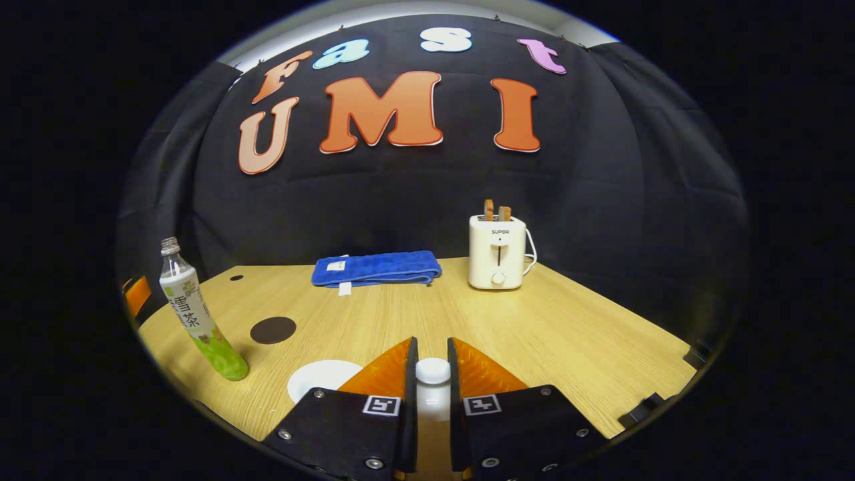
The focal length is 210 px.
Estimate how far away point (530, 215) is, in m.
0.685
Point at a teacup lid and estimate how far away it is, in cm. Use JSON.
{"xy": [433, 377], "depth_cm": 9.9}
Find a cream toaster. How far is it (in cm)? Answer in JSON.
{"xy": [497, 253], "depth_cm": 44.1}
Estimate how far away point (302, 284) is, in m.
0.529
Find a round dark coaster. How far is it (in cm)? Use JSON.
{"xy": [272, 331], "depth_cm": 28.5}
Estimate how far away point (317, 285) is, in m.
0.532
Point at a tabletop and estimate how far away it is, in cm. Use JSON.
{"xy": [567, 335], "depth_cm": 25.2}
